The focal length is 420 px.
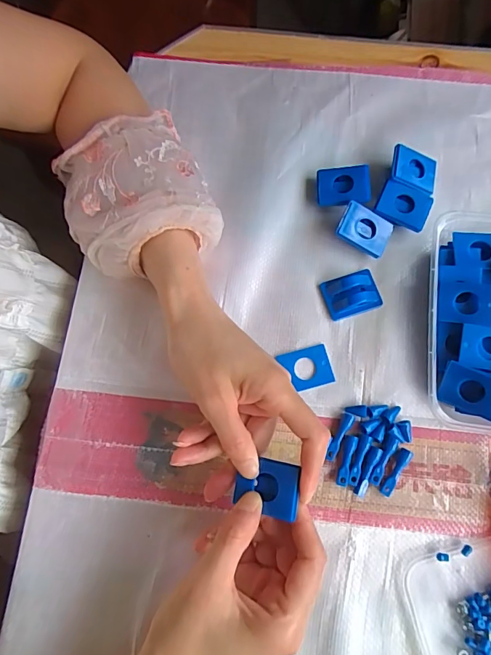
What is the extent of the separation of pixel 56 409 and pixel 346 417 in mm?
229

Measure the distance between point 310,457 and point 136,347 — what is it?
6.46 inches

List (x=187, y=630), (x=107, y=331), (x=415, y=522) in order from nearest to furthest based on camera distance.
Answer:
(x=187, y=630) < (x=415, y=522) < (x=107, y=331)

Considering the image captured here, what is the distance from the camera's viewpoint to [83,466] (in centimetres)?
32.4

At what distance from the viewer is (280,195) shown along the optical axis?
374 millimetres

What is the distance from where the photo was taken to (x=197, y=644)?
24.1cm

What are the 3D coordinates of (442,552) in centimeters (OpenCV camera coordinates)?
(14.1, 16.1, 30.6)

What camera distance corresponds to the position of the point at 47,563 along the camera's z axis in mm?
313

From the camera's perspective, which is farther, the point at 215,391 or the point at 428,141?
the point at 428,141

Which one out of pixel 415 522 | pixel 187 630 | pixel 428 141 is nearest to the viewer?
pixel 187 630

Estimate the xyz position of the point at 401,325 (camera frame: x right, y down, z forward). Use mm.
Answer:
(130, -2, 350)

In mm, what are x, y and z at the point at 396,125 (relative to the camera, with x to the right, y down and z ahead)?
(141, -188, 388)

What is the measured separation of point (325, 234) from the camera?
1.206ft

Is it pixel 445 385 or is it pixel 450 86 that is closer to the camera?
pixel 445 385

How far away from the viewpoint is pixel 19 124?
0.33 m

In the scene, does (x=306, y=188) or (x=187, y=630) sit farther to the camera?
(x=306, y=188)

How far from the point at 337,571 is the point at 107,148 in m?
0.34

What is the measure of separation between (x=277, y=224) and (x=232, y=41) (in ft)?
0.67

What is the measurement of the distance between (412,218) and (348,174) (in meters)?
0.07

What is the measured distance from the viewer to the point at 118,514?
31.7cm

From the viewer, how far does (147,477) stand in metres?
0.32

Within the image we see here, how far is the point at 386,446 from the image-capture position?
12.54 inches

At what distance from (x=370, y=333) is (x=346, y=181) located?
133 millimetres
